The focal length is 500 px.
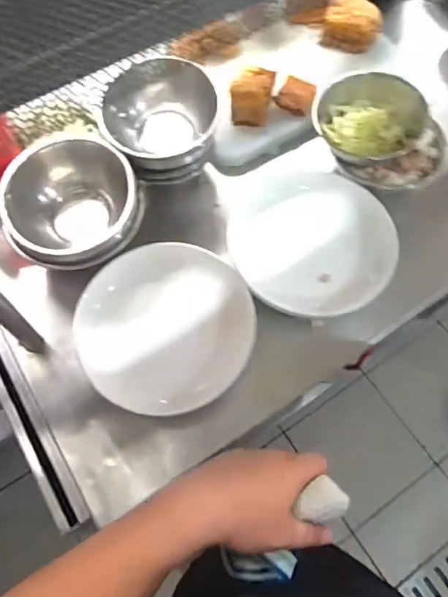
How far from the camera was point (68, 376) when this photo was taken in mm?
635

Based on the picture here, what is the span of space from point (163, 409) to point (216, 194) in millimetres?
345

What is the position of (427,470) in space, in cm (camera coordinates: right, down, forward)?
(53.7, 45.3, 135.5)

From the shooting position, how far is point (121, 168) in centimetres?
63.0

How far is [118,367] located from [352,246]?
1.192 feet

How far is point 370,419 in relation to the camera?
1.420m

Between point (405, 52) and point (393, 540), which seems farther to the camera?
point (393, 540)

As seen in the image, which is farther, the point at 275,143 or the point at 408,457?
the point at 408,457

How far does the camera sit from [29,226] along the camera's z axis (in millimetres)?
661

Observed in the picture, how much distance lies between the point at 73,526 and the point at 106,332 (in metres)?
0.227

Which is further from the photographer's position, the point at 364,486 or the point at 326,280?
the point at 364,486

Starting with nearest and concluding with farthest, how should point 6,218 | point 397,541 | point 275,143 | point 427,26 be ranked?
point 6,218 → point 275,143 → point 427,26 → point 397,541

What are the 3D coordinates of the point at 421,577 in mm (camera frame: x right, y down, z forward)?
(481, 680, 1267)

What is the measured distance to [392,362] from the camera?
143.1 centimetres

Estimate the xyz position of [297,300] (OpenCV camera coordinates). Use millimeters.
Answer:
(102, 2, 690)

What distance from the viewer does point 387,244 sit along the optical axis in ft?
2.217

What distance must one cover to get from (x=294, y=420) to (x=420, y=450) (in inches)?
13.42

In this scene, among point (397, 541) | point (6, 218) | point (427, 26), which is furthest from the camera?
point (397, 541)

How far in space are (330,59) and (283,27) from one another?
115 millimetres

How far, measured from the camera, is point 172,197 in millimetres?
821

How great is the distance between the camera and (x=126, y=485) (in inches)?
24.50

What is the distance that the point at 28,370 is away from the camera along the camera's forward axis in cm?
65.9

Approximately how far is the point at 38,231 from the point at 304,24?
0.595 metres
